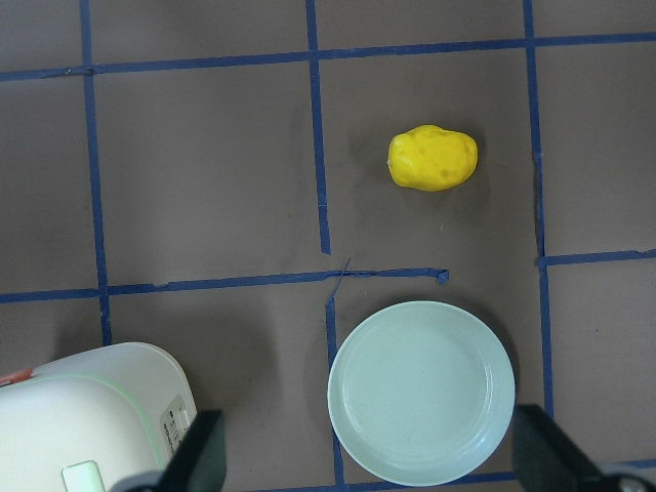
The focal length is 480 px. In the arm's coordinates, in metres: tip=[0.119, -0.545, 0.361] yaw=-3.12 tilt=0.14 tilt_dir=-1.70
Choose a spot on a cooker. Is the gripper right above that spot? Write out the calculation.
Cooker: at (86, 420)
Going straight down, the gripper lands at: (336, 308)
Error right in the picture ≈ -0.187 m
Error up in the picture ≈ -0.060 m
Picture right, in the arm's axes = (cos(yaw), sin(yaw)) = (cos(-3.12), sin(-3.12)) = (-1.000, -0.022)
Picture up, in the arm's axes = (-sin(yaw), cos(yaw)) = (0.022, -1.000)
Move = error right × picture right + error up × picture up = -0.187 × (-1.000, -0.022) + (-0.060) × (0.022, -1.000) = (0.186, 0.064) m
New position = tip + move = (0.119, -0.545) + (0.186, 0.064) = (0.305, -0.481) m
Length of the move = √(0.186² + 0.064²) = 0.197 m
Lined up (within 0.02 m)? 0.197 ≥ 0.02, so no
